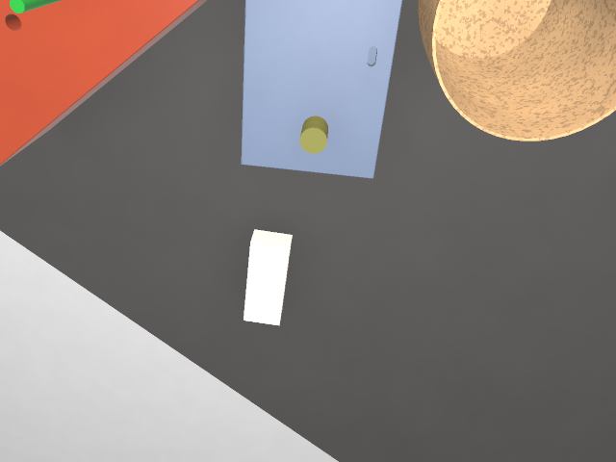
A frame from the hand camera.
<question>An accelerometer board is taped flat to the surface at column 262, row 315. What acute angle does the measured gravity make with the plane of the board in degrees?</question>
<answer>90</answer>
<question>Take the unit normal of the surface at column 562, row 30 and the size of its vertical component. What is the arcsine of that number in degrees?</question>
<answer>7</answer>
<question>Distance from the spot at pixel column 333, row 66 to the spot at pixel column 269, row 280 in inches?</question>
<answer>6.8</answer>
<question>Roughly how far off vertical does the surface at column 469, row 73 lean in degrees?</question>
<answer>6</answer>
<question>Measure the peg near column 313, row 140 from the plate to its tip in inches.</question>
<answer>0.8</answer>
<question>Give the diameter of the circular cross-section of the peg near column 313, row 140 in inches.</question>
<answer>0.6</answer>
